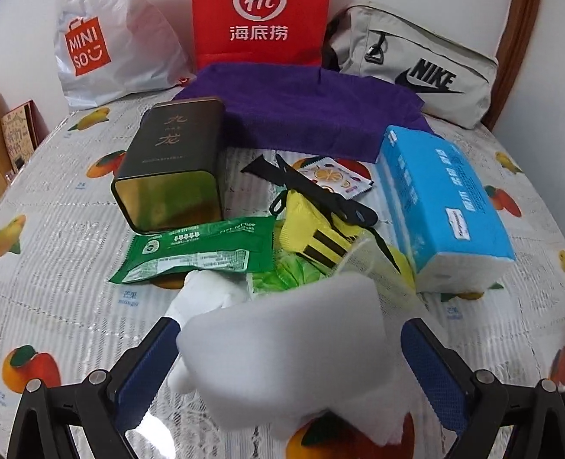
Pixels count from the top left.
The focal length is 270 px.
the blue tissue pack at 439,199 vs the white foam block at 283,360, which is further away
The blue tissue pack.
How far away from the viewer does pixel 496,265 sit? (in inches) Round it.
6 in.
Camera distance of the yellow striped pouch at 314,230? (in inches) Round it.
5 in.
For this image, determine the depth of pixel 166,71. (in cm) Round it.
37 cm.
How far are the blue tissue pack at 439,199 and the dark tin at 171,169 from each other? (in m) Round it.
0.19 m.
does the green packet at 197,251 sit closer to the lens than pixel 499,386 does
No.
